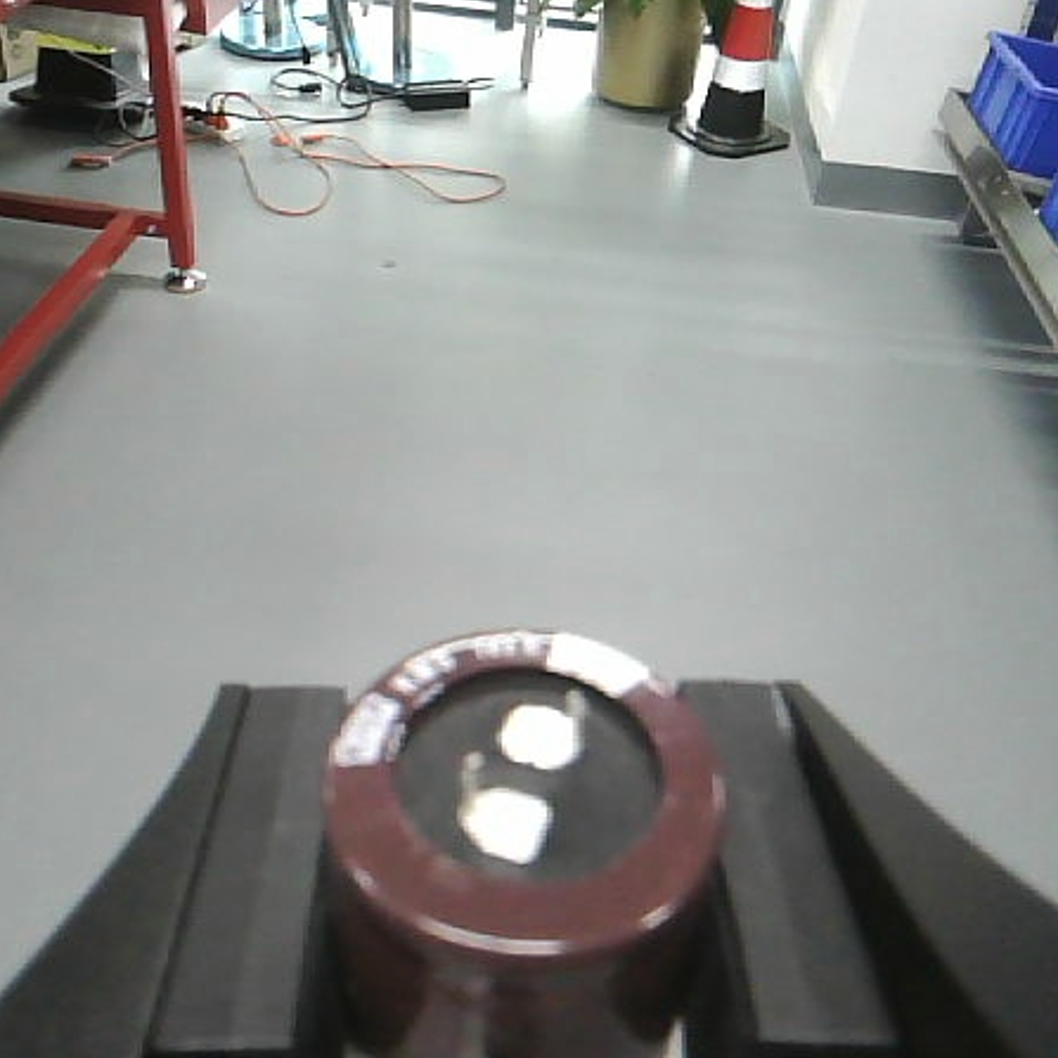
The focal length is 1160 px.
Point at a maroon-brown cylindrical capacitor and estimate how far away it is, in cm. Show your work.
Pixel: (526, 796)
Endpoints: (330, 843), (718, 843)
Span in pixels = 718 − 330 = 388 px
Physical span ≈ 2.9 cm
Depth = focal length × physical span / span in pixels = 1160 × 2.9 / 388 = 8.7 cm
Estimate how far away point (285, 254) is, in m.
2.524
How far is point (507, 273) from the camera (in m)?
2.556
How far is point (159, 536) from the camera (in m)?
1.739
